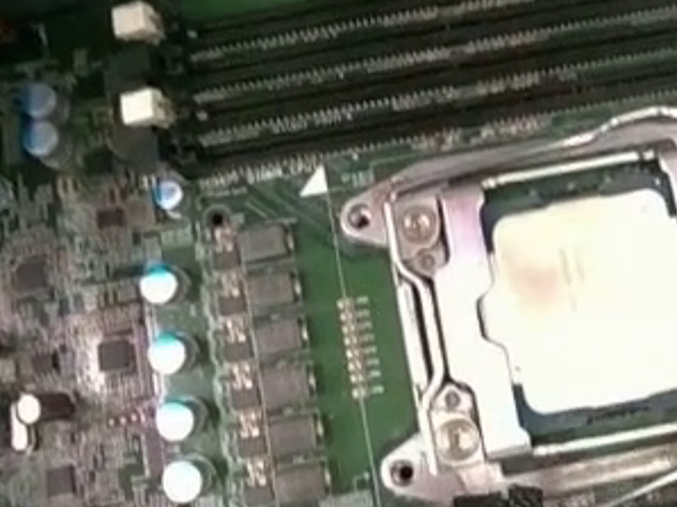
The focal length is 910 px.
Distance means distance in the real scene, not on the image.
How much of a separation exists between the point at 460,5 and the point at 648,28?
0.146ft

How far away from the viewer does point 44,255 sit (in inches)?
8.39

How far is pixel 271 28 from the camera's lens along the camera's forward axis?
21.0 cm

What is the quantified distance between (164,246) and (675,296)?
11.3cm

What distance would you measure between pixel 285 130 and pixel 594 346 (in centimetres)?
8.4

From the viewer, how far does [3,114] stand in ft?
0.719

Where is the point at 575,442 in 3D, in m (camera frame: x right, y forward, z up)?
(0.050, 0.187, -0.039)

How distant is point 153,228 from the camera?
0.691 ft

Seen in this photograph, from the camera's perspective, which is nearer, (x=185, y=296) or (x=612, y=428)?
(x=612, y=428)

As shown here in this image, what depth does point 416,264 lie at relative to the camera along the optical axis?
0.651 ft

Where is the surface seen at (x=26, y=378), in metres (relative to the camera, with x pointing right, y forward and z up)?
(-0.068, 0.210, -0.027)

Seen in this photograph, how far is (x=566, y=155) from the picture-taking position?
0.197 meters

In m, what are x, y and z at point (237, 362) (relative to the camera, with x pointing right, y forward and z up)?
(-0.021, 0.203, -0.023)

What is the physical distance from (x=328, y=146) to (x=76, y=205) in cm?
5.9

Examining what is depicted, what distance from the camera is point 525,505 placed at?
0.492 feet

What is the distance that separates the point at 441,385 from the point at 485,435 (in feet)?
0.045

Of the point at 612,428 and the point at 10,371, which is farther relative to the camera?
the point at 10,371

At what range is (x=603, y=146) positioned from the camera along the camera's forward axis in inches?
7.74

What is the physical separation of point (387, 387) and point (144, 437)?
5.4cm

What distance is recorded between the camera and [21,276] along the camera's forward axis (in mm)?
212

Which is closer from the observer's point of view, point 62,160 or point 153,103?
point 153,103
